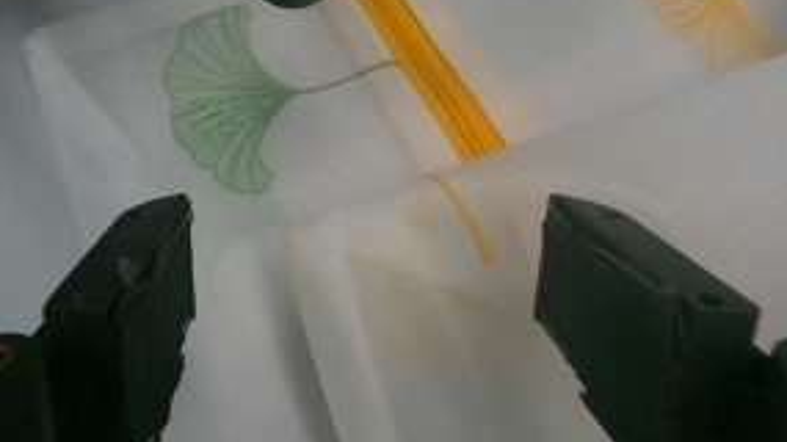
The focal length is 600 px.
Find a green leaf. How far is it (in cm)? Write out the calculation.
Location: (225, 109)
Edge pixels: (183, 145), (266, 71)
Apparent size = sqrt((266 - 183)^2 + (145 - 71)^2) = 111 px
Physical size: about 3.0 cm
Depth = focal length * physical size / apparent size = 600 * 3.0 / 111 = 16.2 cm
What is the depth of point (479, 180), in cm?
13.5
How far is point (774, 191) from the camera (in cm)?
13.9
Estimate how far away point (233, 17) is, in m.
0.168
